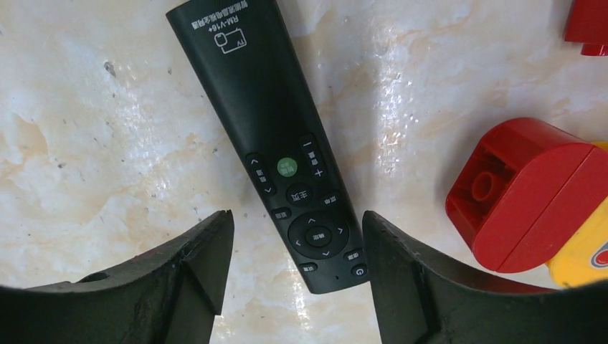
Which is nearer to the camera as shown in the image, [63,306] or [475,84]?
[63,306]

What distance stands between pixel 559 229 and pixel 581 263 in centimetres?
2.5

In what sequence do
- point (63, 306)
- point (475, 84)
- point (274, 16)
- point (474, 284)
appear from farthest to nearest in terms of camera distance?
point (475, 84) → point (274, 16) → point (474, 284) → point (63, 306)

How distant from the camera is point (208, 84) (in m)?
0.12

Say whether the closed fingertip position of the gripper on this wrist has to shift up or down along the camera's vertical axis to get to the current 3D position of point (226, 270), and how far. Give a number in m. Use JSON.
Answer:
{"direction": "down", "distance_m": 0.022}

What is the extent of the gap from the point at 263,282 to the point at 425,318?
13.0 centimetres

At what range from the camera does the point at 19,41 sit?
128mm

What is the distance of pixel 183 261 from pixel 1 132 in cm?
13.4

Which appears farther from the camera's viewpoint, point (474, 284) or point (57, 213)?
point (57, 213)

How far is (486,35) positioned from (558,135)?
0.158ft

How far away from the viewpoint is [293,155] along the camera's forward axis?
134 mm

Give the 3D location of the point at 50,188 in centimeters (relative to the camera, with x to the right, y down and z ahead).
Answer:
(-13.3, 0.7, 16.0)

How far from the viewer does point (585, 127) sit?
140mm

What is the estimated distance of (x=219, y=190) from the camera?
15.9cm

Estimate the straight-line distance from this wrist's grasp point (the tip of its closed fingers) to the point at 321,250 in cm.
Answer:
2.4

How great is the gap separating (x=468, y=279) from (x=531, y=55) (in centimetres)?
10.7

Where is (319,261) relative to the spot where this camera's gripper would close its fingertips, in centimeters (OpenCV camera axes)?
(1.2, 2.5, 1.3)

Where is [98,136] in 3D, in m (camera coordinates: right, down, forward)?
(-0.098, -0.018, 0.146)

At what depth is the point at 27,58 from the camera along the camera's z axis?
0.13 m

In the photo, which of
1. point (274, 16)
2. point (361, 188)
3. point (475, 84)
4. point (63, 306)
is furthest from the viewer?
point (361, 188)

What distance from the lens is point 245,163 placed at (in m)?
0.14

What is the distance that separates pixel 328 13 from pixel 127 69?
3.47 inches

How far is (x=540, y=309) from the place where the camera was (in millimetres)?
42

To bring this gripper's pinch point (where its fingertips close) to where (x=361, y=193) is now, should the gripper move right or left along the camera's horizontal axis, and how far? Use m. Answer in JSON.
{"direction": "right", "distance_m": 0.033}

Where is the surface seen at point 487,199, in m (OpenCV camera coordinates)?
(0.079, 0.011, 0.132)

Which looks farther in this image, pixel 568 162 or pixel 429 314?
pixel 568 162

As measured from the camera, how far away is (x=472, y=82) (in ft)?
0.43
